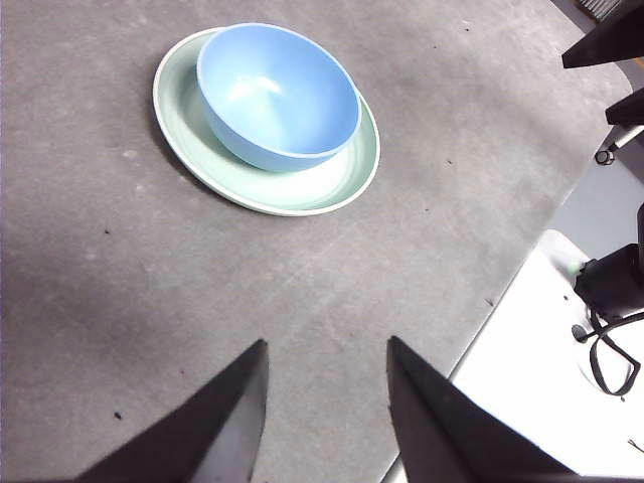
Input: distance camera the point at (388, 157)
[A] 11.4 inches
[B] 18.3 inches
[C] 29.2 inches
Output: [B]
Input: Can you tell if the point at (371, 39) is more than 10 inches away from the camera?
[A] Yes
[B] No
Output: [A]
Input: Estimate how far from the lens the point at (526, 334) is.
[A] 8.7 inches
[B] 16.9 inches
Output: [B]
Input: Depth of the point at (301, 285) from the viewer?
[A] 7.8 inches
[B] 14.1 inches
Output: [B]
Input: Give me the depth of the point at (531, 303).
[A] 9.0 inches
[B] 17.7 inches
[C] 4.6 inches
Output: [B]
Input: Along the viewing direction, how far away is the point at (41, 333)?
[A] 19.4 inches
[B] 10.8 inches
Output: [B]
